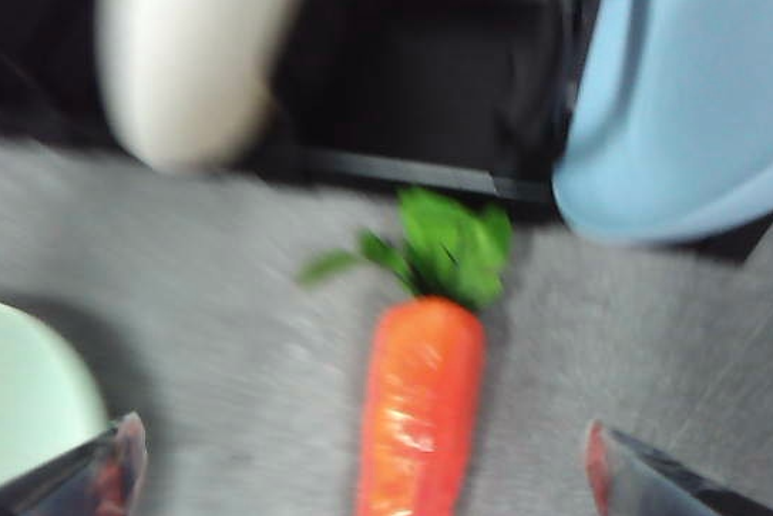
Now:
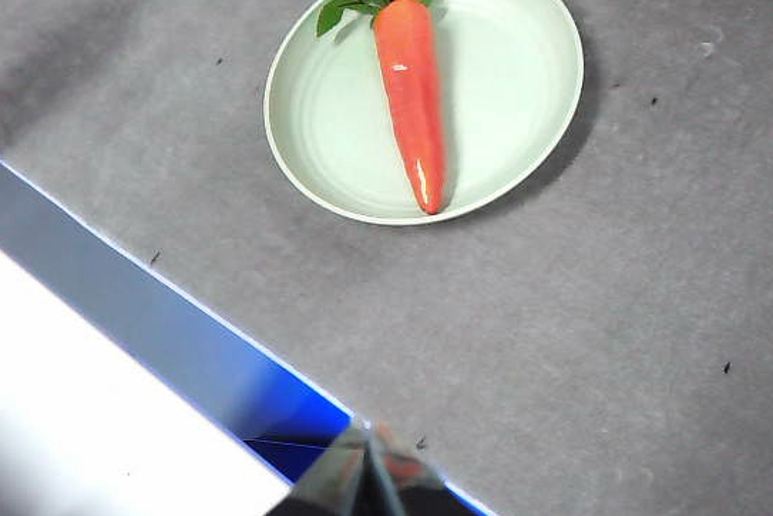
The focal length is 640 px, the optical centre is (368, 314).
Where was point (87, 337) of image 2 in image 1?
out of view
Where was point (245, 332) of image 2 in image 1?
out of view
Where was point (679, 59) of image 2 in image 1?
[267, 384]
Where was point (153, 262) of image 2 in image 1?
out of view
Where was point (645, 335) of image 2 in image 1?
out of view
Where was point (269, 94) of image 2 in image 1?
out of view
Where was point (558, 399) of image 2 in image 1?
out of view
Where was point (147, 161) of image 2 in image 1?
out of view
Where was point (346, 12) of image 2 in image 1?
out of view
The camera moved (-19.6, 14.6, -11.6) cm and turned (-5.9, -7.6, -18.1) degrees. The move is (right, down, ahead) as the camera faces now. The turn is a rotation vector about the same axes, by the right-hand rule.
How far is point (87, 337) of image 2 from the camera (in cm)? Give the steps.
Same point in image 1: out of view, so can't triangulate
Depth ~ 41.9 cm
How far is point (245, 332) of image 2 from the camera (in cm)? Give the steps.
Same point in image 1: out of view, so can't triangulate
Depth ~ 39.4 cm
